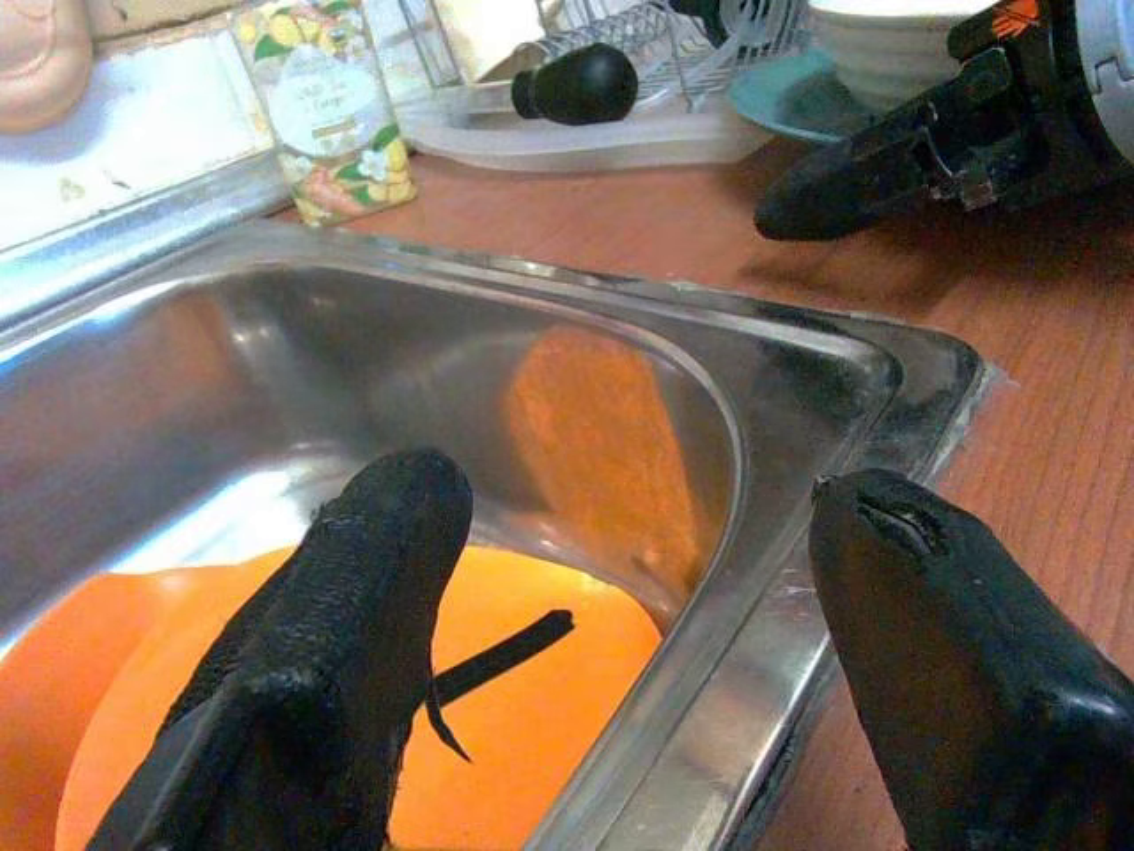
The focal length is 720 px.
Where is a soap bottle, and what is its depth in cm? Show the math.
Pixel: (305, 48)
Endpoints: (270, 120), (381, 85)
Size in the image = √((381 − 270)² + (120 − 85)²) = 116 px
True size ≈ 6.7 cm
Distance from the camera = focal length × true size / size in the image = 720 × 6.7 / 116 = 41.6 cm
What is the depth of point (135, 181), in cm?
45.7
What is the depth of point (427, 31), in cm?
52.6
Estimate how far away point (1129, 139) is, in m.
0.195
